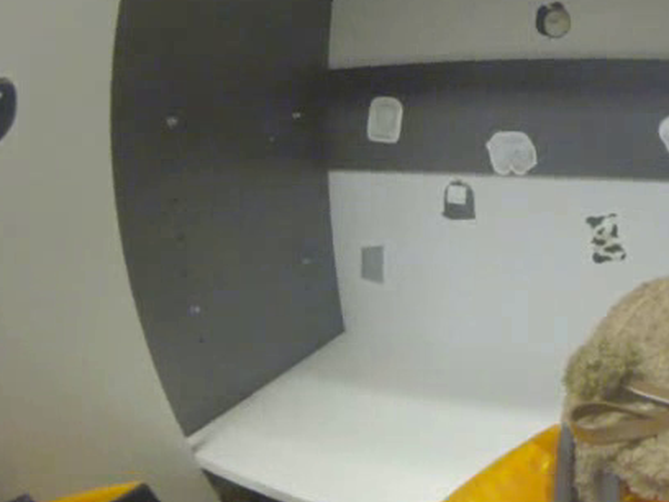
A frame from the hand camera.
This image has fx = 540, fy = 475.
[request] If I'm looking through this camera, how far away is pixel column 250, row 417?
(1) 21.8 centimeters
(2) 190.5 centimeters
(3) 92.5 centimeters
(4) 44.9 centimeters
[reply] 4
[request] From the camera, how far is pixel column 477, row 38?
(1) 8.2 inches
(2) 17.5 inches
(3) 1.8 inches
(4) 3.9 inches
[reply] 2
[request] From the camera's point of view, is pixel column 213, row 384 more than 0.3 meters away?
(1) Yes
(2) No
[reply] 1
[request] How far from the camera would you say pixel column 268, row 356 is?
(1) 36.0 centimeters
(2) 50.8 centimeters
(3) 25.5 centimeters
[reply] 2
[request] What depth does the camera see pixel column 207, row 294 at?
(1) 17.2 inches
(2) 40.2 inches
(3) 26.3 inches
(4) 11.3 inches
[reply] 1
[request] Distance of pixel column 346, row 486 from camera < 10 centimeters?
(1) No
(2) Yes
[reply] 1
